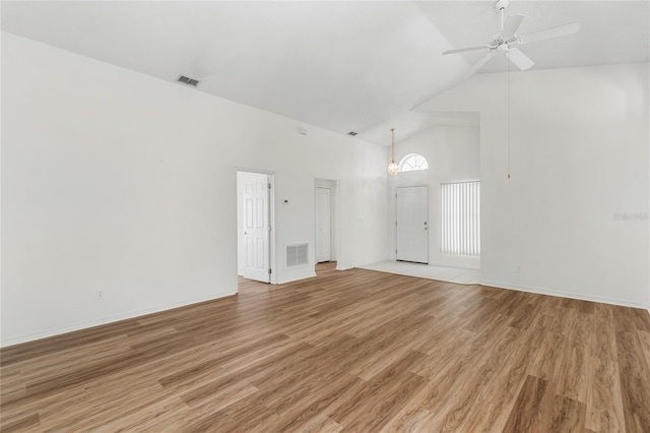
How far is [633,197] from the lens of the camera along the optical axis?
445cm

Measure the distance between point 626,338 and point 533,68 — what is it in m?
4.48

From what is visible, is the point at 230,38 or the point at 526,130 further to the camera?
the point at 526,130

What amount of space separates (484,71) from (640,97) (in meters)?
2.31

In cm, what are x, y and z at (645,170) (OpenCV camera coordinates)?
(492, -71, 439)

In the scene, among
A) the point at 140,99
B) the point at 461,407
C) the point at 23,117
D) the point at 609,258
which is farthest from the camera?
the point at 609,258

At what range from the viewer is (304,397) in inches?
85.8

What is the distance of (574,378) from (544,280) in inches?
127

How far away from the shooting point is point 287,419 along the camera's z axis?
1.95 m

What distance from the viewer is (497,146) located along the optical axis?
554 cm

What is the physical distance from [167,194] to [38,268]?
5.26ft

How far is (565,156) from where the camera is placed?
4922 millimetres

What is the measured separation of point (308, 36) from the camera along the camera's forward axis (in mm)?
3781

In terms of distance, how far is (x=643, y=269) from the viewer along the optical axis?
438 cm

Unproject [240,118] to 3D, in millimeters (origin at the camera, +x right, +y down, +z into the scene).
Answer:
(-1479, -1709, 4977)

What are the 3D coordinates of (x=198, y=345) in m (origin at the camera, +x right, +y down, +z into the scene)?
(-1.36, 1.38, 3.07)

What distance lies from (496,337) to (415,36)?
13.7ft

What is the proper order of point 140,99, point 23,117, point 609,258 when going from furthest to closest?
point 609,258
point 140,99
point 23,117

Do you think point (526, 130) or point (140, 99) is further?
point (526, 130)

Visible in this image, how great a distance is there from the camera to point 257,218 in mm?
5926

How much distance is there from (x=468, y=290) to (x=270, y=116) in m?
4.90

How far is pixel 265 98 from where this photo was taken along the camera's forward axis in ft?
16.3

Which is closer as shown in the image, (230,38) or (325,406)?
(325,406)
